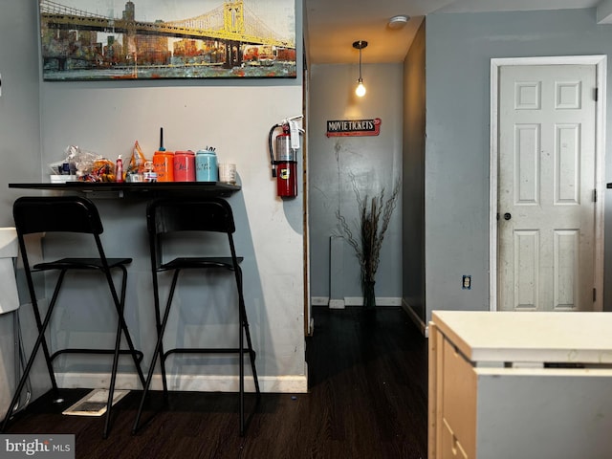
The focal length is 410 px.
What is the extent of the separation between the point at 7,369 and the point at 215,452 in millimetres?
1180

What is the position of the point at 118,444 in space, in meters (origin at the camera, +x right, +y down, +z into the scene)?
(-0.83, 0.95, 1.81)

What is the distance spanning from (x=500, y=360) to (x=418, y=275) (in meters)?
3.08

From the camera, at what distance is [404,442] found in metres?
1.82

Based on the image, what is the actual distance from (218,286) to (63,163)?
41.7 inches

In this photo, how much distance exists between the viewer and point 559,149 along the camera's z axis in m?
3.26

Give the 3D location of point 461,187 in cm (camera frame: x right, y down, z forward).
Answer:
(127, -34, 336)

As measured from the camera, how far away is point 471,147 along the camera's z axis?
3334mm

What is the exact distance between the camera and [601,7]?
3.16 metres

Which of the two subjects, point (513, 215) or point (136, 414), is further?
point (513, 215)

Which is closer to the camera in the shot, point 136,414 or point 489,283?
point 136,414

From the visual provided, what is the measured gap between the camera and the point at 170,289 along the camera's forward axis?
7.44 ft

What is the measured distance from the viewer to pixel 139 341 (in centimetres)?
237

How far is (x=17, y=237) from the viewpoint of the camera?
2.06 metres

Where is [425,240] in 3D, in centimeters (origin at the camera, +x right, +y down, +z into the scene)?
(99, 9, 341)

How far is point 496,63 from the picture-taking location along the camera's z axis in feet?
10.7

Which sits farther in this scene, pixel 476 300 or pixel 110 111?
pixel 476 300

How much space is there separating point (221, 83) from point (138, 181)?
28.3 inches

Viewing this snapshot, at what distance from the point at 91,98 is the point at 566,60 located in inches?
136

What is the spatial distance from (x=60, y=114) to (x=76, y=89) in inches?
6.7

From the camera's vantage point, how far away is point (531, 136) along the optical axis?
3.27 meters
